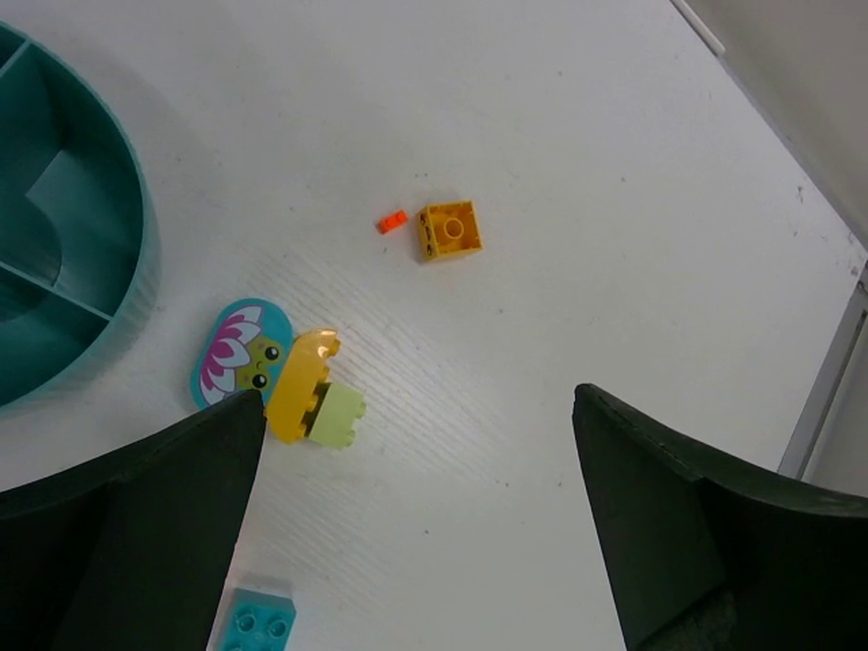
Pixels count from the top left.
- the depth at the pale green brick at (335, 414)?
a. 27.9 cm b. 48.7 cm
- a. 27.9 cm
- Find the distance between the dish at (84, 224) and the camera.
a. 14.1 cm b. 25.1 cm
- b. 25.1 cm
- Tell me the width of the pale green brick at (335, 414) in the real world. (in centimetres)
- 2.1 cm.
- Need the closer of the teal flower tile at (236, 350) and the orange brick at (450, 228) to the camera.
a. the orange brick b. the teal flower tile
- b. the teal flower tile
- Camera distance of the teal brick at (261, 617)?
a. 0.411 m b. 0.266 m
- b. 0.266 m
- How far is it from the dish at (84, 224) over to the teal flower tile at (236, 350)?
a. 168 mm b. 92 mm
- b. 92 mm
